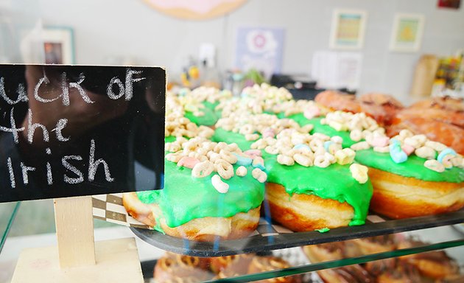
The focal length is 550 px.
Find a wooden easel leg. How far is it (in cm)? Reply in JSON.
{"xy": [74, 231], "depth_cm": 34.1}
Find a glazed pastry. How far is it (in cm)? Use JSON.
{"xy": [201, 189], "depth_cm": 35.5}
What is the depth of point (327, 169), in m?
0.401
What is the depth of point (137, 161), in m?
0.337
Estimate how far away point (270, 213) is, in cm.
40.8
